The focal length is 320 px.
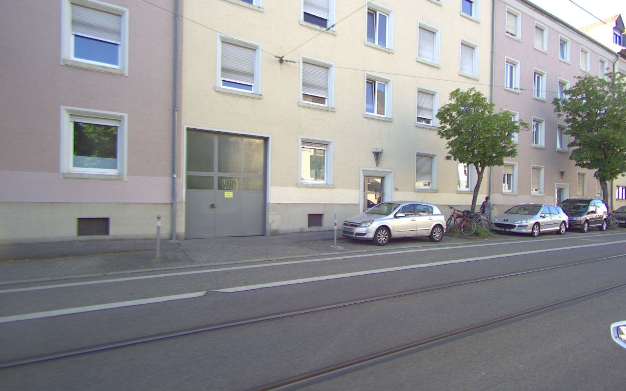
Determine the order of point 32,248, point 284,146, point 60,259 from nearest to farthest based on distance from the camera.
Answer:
point 60,259 → point 32,248 → point 284,146

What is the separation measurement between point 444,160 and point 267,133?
33.9 feet

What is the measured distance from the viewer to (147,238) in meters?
10.3

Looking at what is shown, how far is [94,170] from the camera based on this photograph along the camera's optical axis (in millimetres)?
9813

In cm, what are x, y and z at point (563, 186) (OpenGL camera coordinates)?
(1871, 80, -2418)

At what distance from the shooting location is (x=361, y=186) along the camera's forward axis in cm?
1475

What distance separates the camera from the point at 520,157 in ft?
69.7

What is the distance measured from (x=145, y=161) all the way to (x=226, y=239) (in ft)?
11.6

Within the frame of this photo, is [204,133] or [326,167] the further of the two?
[326,167]

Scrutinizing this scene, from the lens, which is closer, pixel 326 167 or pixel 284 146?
pixel 284 146

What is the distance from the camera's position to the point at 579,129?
20653mm

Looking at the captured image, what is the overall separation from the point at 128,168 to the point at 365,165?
372 inches

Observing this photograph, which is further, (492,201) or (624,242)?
(492,201)

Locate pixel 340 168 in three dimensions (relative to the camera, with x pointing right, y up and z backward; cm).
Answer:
(111, 122, -1409)

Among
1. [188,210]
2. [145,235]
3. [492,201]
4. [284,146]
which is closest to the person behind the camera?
[145,235]

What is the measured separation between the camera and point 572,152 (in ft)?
69.1

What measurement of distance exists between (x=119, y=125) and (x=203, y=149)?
2.62 meters

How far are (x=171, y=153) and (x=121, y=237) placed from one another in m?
2.92

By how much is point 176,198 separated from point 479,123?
11293 millimetres

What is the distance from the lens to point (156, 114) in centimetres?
1043

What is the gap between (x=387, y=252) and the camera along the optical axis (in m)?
9.09

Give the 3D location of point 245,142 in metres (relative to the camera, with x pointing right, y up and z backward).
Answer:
(-3.19, 2.43, -14.64)

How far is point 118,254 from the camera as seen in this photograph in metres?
8.19
